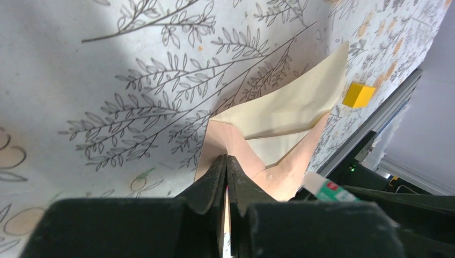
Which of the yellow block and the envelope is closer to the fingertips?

the envelope

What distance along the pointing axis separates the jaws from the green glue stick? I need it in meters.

approx. 0.009 metres

